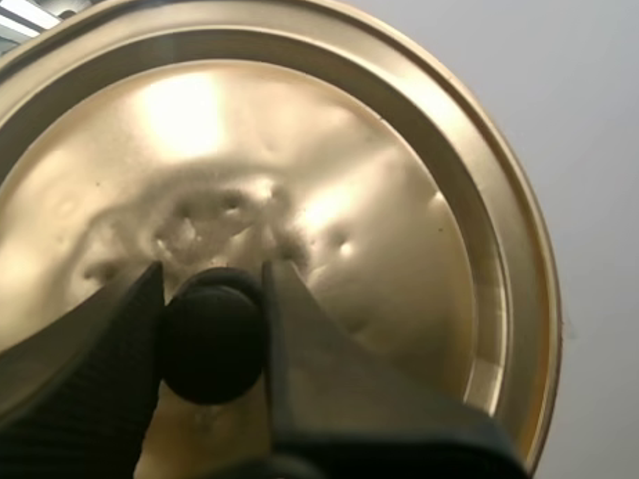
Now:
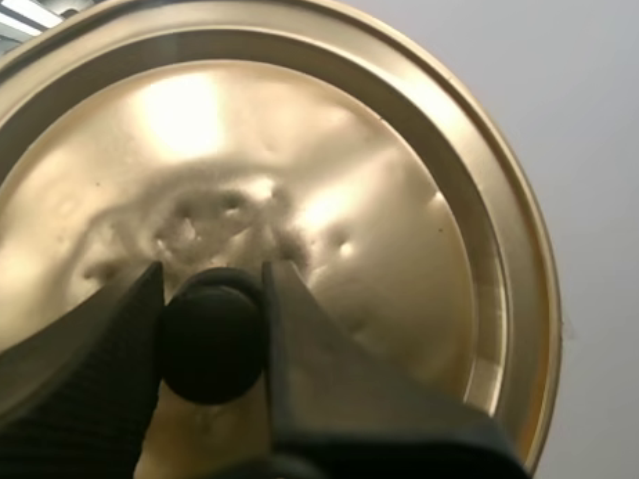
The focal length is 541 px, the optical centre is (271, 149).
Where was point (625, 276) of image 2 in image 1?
[624, 277]
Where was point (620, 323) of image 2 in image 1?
[618, 324]
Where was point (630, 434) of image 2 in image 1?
[628, 434]
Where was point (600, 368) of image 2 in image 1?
[599, 369]
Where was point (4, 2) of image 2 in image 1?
[2, 3]
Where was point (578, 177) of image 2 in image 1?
[577, 178]
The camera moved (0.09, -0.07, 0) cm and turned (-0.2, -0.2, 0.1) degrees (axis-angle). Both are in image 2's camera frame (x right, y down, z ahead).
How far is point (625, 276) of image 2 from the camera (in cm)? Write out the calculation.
Same point in image 1: (624, 277)
Lens distortion: small
Corrected for the turn = (624, 277) rotated by (0.2, 0.2, -0.1) degrees = (627, 275)
Shift in x = 627 - 625 = 2 px, too small to triangulate
Estimated depth: about 34.1 cm
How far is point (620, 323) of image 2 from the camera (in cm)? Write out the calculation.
Same point in image 1: (618, 324)
Lens distortion: small
Corrected for the turn = (618, 324) rotated by (0.2, 0.2, -0.1) degrees = (621, 322)
Shift in x = 621 - 620 = 1 px, too small to triangulate
Estimated depth: about 33.8 cm
